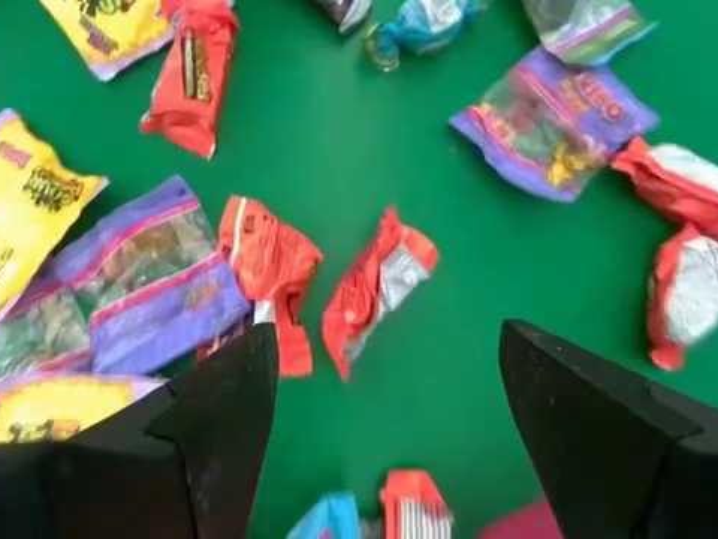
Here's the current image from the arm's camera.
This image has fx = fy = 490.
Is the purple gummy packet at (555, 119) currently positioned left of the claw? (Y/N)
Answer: N.
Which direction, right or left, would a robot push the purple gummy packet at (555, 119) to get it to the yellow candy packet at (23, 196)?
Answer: Left.
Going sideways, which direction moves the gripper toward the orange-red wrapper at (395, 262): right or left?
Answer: Right.
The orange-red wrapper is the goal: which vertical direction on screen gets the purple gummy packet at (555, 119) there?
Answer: Down.
